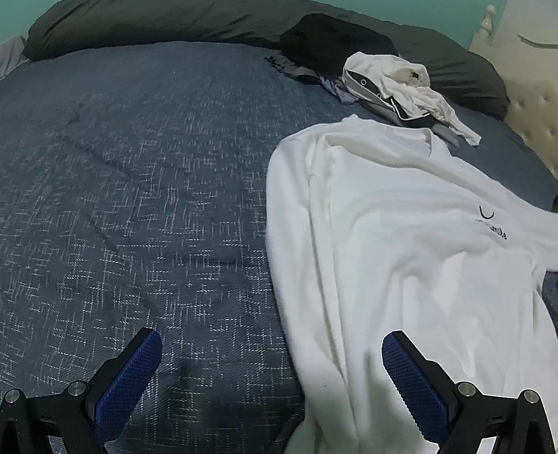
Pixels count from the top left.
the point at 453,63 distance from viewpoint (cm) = 66
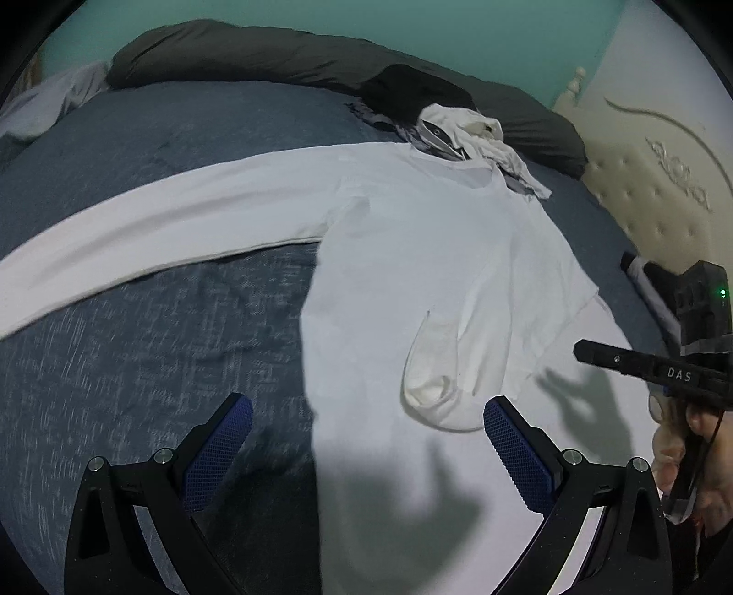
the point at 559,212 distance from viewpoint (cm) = 57
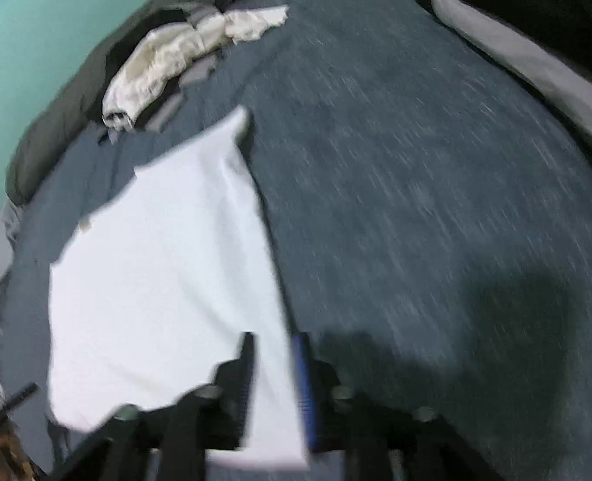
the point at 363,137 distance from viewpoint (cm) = 19
